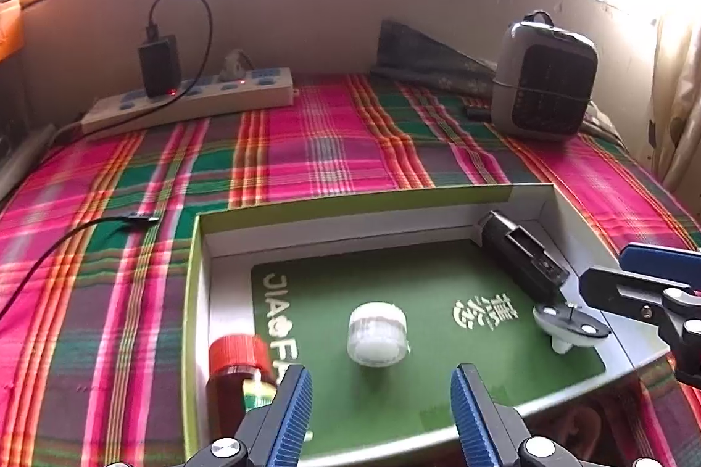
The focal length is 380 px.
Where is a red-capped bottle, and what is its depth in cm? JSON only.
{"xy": [239, 360], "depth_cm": 14.4}
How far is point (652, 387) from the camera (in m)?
0.184
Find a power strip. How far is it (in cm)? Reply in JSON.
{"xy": [189, 101], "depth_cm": 34.2}
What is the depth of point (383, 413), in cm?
16.5
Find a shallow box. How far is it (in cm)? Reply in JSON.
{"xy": [379, 202], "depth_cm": 22.4}
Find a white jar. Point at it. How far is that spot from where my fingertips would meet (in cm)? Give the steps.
Where the fingertips would meet: at (377, 375), depth ≈ 13.1 cm
White jar: at (376, 335), depth ≈ 16.7 cm
Ahead = object depth - fingertip depth = 16.7 - 13.1 = 3.6 cm
Right of the fingertips ≈ -0.1 cm
Down from the fingertips ≈ -0.9 cm
Straight-line distance = sqrt(ahead^2 + right^2 + down^2) = sqrt(3.6^2 + (-0.1)^2 + (-0.9)^2) = 3.7 cm
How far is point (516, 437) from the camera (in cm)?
8.1
